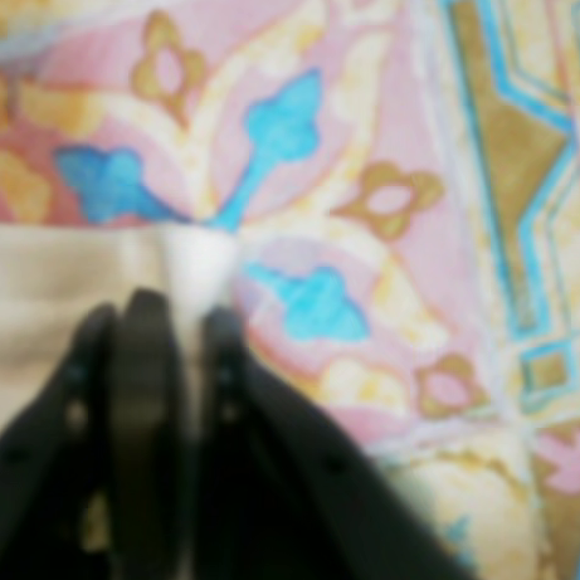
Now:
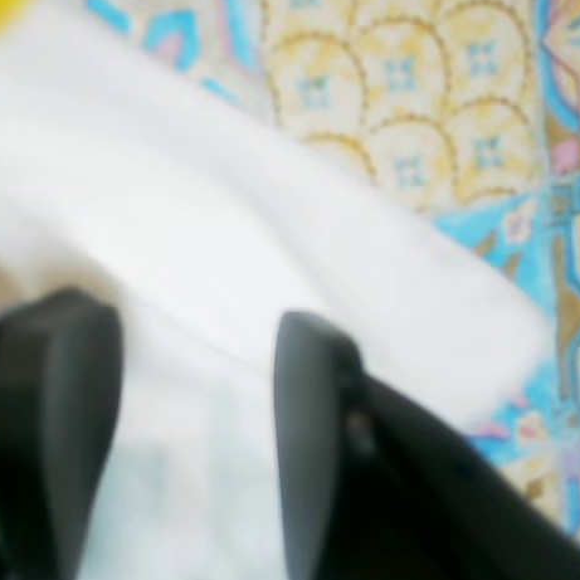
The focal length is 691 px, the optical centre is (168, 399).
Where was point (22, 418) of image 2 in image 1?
moved
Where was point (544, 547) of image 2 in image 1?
on the gripper
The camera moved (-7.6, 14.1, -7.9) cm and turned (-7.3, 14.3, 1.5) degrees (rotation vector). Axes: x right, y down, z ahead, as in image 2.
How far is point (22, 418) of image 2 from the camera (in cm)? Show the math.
In image 1: it moved, so can't triangulate
Estimated depth ≈ 8.6 cm
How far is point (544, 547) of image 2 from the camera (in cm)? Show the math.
In image 1: it moves with the camera, so can't triangulate
Estimated depth ≈ 6.7 cm
